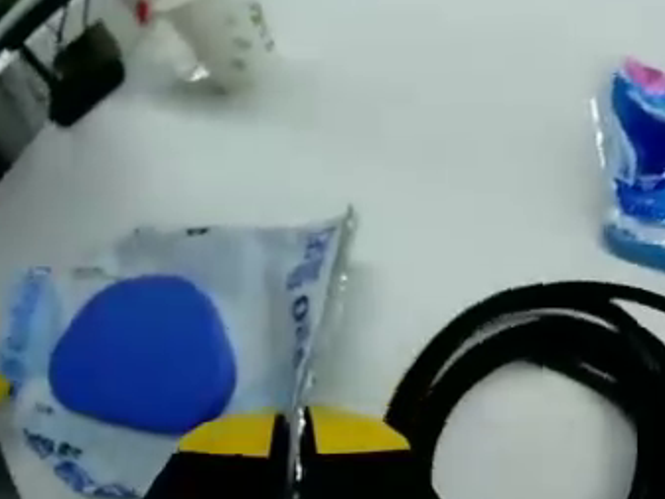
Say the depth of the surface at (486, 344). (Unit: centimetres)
12.1 centimeters
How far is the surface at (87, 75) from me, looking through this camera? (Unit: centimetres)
37.4 centimeters
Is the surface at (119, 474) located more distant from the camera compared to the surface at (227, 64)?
No
